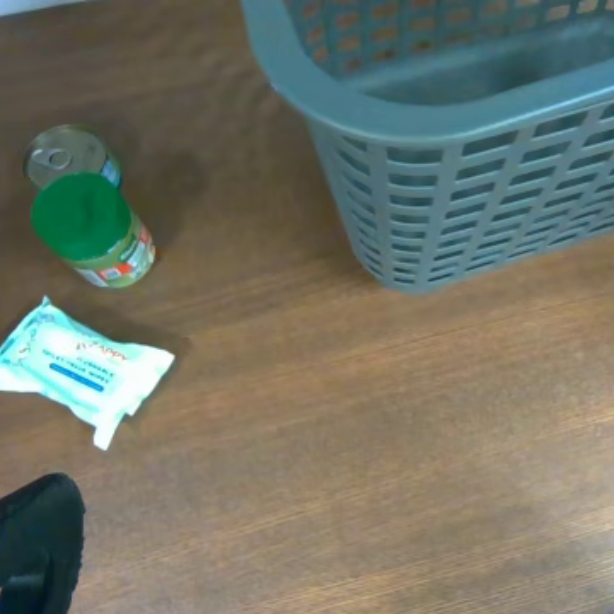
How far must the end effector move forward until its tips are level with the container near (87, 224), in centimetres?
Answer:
About 32.9 cm.
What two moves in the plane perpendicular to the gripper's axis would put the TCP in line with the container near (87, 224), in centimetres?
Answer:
22.6 cm left / 5.4 cm down.
